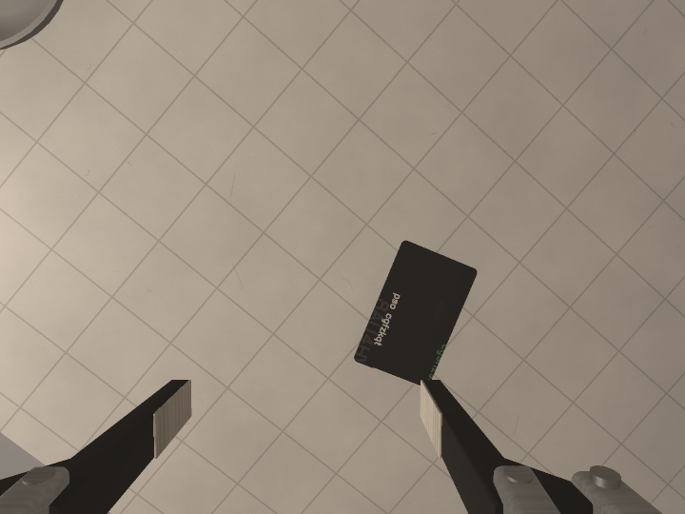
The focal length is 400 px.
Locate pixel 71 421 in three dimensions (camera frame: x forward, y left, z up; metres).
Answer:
(0.257, 0.175, -0.106)

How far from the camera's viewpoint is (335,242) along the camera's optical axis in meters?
0.26

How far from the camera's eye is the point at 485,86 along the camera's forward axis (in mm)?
253

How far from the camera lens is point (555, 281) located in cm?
26.4

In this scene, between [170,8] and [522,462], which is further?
[522,462]

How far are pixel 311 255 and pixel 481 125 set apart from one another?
13.7cm

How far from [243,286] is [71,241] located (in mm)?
109

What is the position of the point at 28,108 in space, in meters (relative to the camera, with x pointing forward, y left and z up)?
(0.242, 0.190, 0.090)

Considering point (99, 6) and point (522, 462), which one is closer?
point (99, 6)

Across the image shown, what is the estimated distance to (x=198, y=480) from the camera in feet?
0.87

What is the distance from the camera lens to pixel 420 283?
260mm

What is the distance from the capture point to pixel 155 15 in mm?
241

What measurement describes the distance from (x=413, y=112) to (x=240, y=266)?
14.7cm

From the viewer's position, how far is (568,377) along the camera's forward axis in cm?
27.0

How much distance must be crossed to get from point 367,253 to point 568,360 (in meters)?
0.15

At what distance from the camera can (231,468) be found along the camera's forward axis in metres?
0.26
